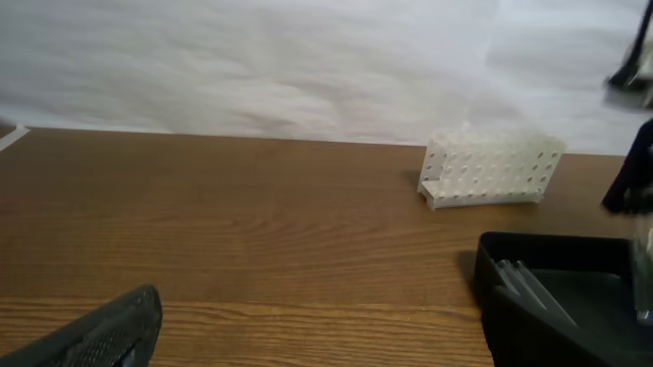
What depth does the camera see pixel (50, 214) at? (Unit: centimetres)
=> 40.4 cm.
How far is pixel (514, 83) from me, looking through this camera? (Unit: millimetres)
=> Depth: 582 mm.
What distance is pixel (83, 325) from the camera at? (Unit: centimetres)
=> Somewhere near 7.2 cm.
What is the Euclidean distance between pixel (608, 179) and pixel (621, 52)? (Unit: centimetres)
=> About 21.7 cm.
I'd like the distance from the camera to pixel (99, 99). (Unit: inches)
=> The depth is 23.8 in.
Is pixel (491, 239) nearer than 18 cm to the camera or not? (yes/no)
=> no
